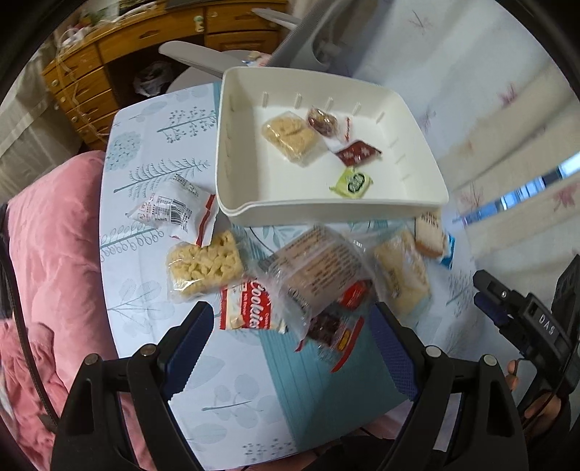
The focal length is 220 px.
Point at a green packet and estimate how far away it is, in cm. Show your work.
Pixel: (353, 183)
Opposite edges: (340, 176), (364, 193)
Size in the image = √((364 - 340)² + (193 - 176)²) = 29 px
True size ≈ 4.3 cm
Depth = focal length × true size / size in the image = 220 × 4.3 / 29 = 32.6 cm
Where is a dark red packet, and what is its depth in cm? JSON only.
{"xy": [359, 151], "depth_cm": 33.5}
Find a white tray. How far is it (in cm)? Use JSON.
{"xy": [262, 188], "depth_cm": 30.7}
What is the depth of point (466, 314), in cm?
32.6
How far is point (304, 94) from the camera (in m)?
0.327
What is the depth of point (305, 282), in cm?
22.7
